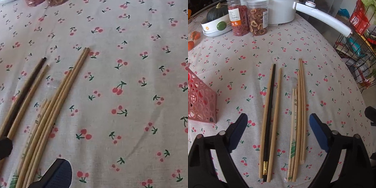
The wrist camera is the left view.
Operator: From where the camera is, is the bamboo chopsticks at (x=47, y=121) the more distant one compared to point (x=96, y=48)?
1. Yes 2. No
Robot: 2
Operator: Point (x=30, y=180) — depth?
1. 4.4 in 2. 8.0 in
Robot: 2
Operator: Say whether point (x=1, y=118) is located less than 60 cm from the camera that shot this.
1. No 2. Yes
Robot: 2
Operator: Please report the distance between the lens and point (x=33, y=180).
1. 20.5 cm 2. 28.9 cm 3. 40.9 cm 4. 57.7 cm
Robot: 1
